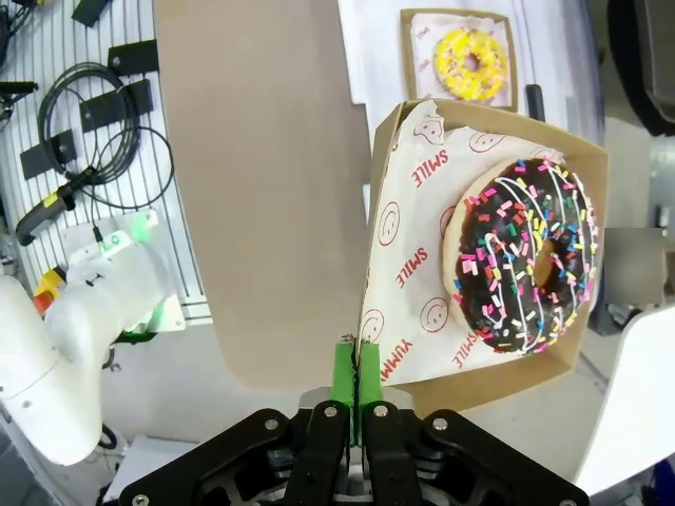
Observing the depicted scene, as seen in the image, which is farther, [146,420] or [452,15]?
[146,420]

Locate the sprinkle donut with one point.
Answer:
(527, 258)

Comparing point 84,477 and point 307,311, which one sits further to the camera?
point 84,477

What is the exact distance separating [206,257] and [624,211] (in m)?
1.782

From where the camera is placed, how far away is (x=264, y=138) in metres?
0.457

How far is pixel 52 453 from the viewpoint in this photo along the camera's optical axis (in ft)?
1.059

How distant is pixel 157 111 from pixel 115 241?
0.242 meters

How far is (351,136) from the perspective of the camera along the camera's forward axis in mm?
459

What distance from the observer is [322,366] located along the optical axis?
1.860 feet

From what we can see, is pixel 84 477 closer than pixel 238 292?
No

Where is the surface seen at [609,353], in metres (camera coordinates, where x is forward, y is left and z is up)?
(1.461, -1.286, -0.441)

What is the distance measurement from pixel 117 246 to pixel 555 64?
748mm

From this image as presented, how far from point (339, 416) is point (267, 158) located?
0.415 m

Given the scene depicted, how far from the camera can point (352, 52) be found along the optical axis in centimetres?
40.2

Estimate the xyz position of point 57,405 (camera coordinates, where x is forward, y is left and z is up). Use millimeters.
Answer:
(332, 324, -166)

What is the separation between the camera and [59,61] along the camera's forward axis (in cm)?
52.1

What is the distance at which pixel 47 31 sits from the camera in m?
0.495

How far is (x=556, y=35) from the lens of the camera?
0.402 metres
